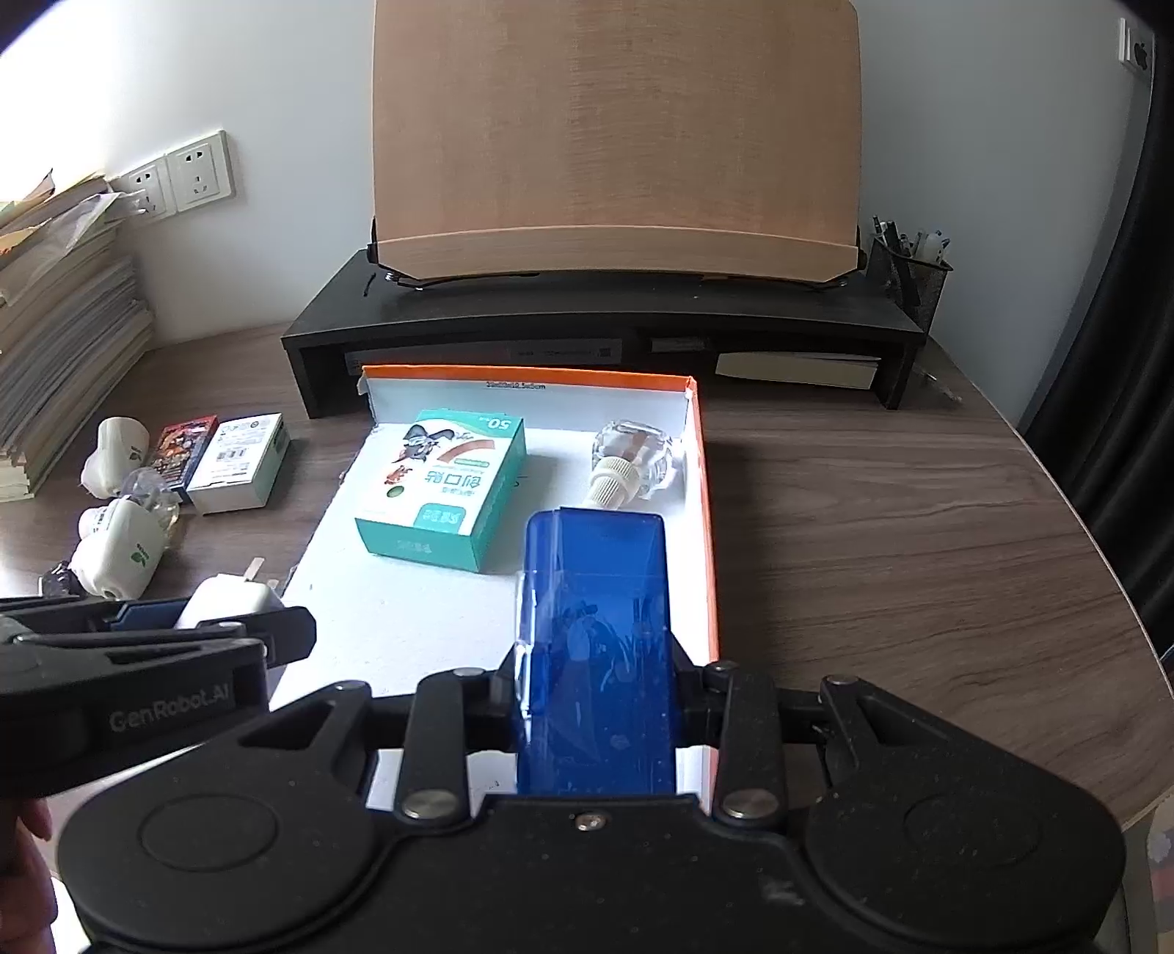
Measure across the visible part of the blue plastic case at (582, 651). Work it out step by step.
True span ≈ 2.8 cm
Edges: (521, 652), (671, 651)
Span in the image = √((671 − 521)² + (652 − 651)²) = 150 px
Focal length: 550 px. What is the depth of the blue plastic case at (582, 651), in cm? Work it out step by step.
Distance from the camera = focal length × true span ÷ span in the image = 550 × 2.8 ÷ 150 = 10.3 cm
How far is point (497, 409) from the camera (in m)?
0.361
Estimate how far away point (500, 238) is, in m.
0.360
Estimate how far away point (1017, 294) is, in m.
0.528
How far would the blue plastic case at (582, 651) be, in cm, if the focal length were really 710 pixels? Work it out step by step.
Distance from the camera = focal length × true span ÷ span in the image = 710 × 2.8 ÷ 150 = 13.3 cm
